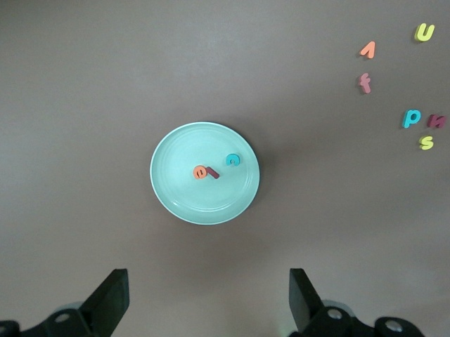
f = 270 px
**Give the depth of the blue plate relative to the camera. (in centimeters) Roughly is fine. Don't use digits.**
fifty-three centimetres

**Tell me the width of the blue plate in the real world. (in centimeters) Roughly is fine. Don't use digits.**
twenty centimetres

